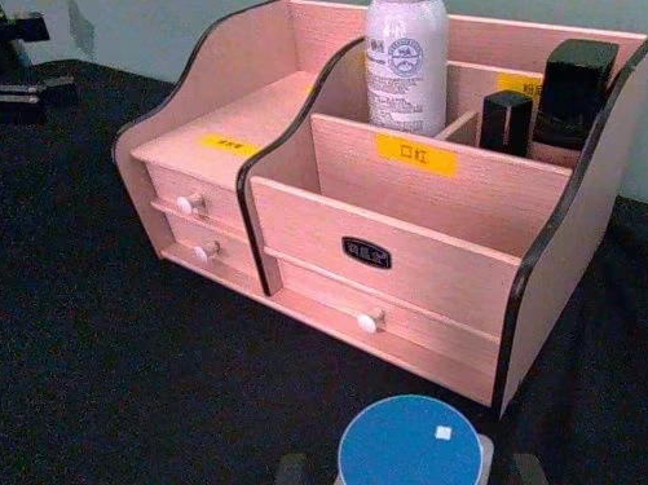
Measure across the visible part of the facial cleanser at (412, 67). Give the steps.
Actual size ≈ 4.3 cm
Edge pixels: (366, 67), (446, 67)
Size in the image = 446 − 366 = 80 px
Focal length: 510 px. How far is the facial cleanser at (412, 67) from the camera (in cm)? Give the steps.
Depth = focal length × actual size / size in the image = 510 × 4.3 / 80 = 27.4 cm
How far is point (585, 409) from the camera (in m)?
0.263
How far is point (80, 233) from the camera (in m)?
0.415
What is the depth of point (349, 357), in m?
0.301
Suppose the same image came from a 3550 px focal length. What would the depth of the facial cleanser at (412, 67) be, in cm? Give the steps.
Depth = focal length × actual size / size in the image = 3550 × 4.3 / 80 = 190.8 cm
